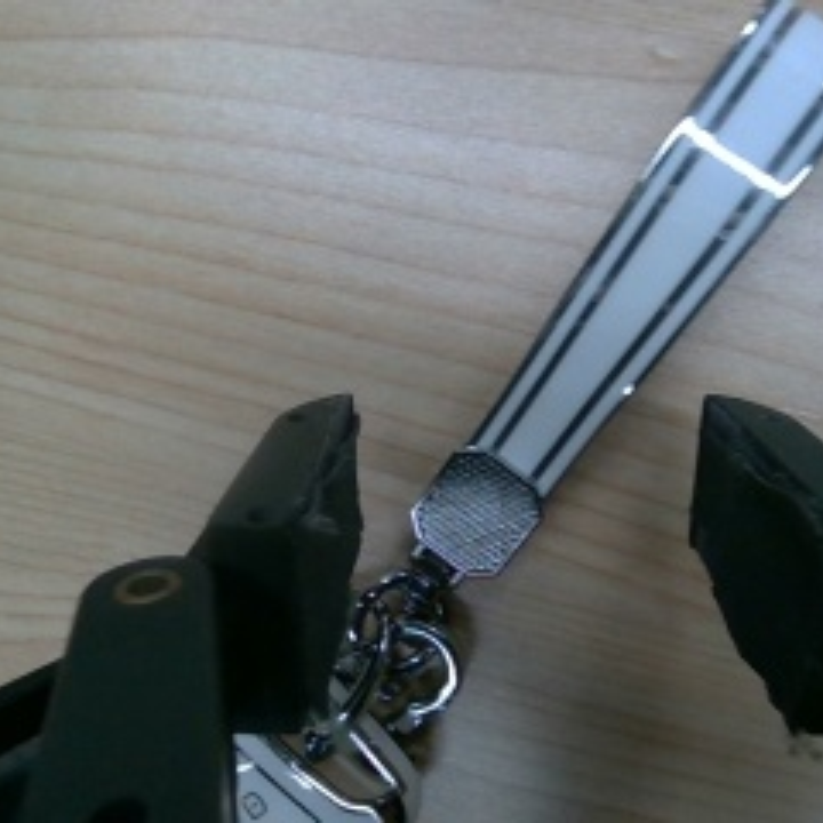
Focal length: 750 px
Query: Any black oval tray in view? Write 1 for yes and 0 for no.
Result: 0
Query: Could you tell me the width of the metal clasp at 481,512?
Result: ~1.6 centimetres
